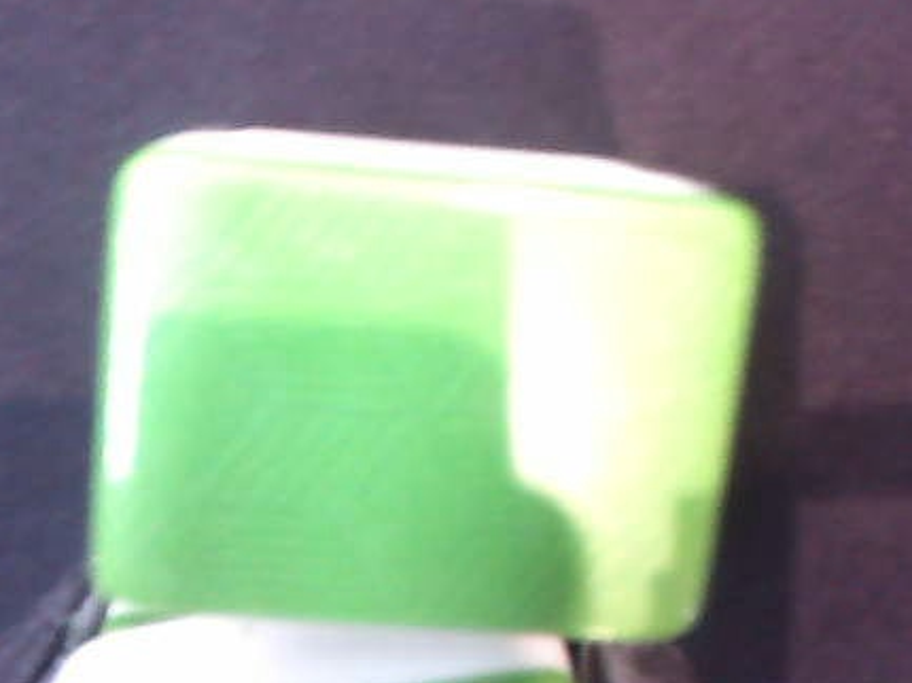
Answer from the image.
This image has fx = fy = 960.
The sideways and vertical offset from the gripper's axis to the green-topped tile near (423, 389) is 0.8 cm right and 3.7 cm up.
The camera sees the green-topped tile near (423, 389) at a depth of 6.7 cm.
